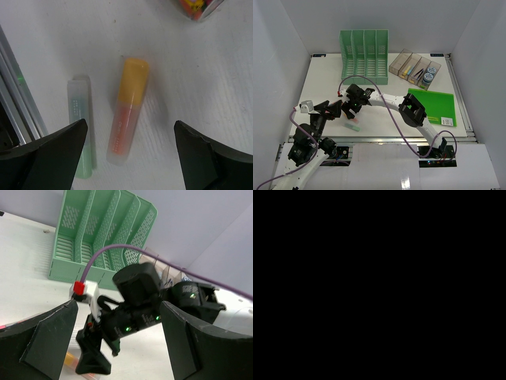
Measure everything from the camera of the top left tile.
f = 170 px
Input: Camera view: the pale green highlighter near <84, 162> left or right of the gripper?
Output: Left.
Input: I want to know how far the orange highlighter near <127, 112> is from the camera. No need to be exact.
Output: ~0.16 m.
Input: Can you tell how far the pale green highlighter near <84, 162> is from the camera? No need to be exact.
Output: ~0.20 m.
